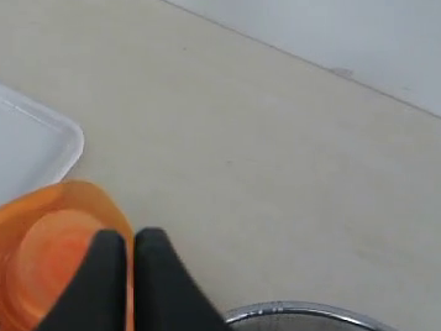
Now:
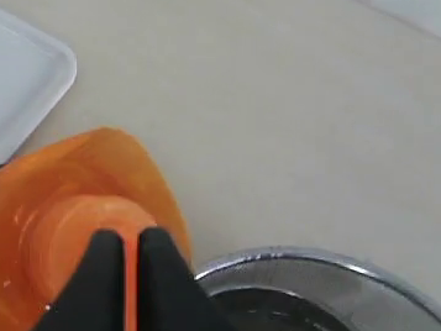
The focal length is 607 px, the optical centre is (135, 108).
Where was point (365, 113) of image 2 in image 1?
[354, 177]
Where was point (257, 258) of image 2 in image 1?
[259, 313]
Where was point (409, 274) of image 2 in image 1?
[407, 330]
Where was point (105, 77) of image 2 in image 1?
[109, 150]
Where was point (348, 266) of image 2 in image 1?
[345, 317]
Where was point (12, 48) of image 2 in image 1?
[22, 126]
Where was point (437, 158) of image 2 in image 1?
[425, 218]
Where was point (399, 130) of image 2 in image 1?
[387, 192]
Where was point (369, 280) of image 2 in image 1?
out of view
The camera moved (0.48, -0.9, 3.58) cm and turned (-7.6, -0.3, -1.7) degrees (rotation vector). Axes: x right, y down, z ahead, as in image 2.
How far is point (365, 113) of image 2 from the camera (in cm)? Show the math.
In image 1: (354, 177)
Lens distortion: small
Without the rotation = (354, 177) rotated by (7.6, 0.3, 1.7) degrees = (355, 103)
Parallax in x = 355 - 365 = -10 px
Pixels from centre = 355 - 135 = 220 px
Depth = (focal length * move right - pixels from centre * move ahead) / parallax = (607 * 0.48 - 220 * 3.58) / (-10) = (291.36 - 787.6) / (-10) = -496.24 / (-10) = 49.6 cm
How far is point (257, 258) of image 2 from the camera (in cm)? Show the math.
In image 1: (259, 313)
Lens distortion: small
Without the rotation = (259, 313) rotated by (7.6, 0.3, 1.7) degrees = (253, 230)
Parallax in y = 230 - 258 = -28 px
Pixels from centre = 230 - 108 = 122 px
Depth = (focal length * move down - pixels from centre * move ahead) / parallax = (607 * (-0.9) - 122 * 3.58) / (-28) = (-546.3 - 436.76) / (-28) = -983.06 / (-28) = 35.1 cm
